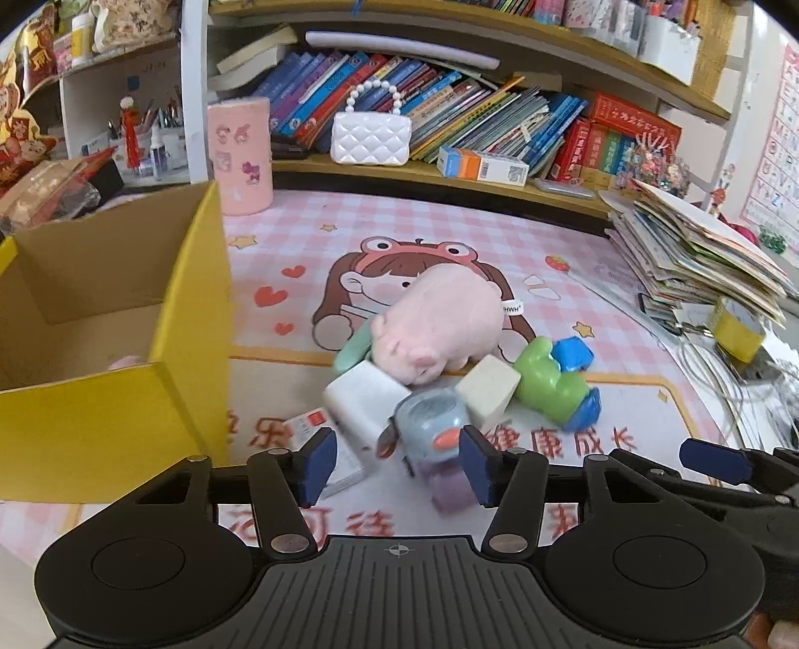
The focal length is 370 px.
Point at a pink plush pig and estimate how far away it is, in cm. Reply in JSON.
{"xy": [440, 320], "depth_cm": 26.2}
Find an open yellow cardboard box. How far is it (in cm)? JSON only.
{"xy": [100, 415], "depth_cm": 12.7}
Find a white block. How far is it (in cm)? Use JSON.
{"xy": [365, 400], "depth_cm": 24.6}
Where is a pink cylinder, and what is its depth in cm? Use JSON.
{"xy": [242, 155], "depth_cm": 42.8}
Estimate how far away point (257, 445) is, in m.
0.24
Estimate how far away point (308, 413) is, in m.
0.24
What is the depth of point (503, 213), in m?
0.62
